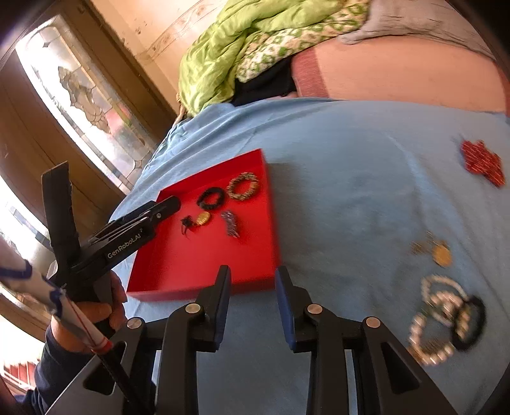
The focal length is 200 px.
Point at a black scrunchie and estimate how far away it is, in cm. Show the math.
Position in the image: (213, 191)
Opposite edges: (202, 209), (222, 189)
Span in the image = sqrt((222 - 202)^2 + (209 - 189)^2) = 28 px
Actual span ≈ 4.9 cm
Depth = focal length * actual span / span in the image = 200 * 4.9 / 28 = 35.0 cm
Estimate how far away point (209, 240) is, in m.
0.286
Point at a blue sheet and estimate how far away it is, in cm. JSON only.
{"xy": [363, 177], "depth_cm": 23.8}
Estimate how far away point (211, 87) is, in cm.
55.6
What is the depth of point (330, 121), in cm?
36.0
